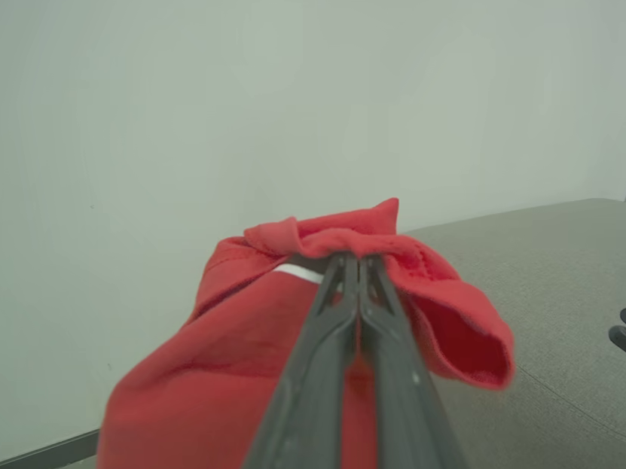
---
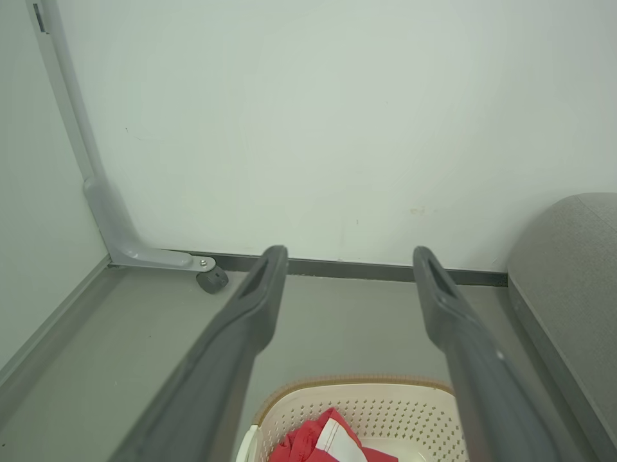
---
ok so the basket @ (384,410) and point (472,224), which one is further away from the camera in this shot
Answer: Point (472,224).
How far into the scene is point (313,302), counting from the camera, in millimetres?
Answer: ~713 mm.
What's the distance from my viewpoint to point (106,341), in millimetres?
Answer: ~607 mm.
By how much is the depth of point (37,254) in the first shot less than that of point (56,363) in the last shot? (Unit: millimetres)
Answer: 81 mm.
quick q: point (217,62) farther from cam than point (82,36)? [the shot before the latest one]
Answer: Yes.
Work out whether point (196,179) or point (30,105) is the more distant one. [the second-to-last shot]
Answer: Point (196,179).
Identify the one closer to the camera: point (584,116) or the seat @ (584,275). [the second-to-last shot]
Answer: The seat @ (584,275).
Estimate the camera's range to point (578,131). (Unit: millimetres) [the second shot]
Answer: ~537 mm.
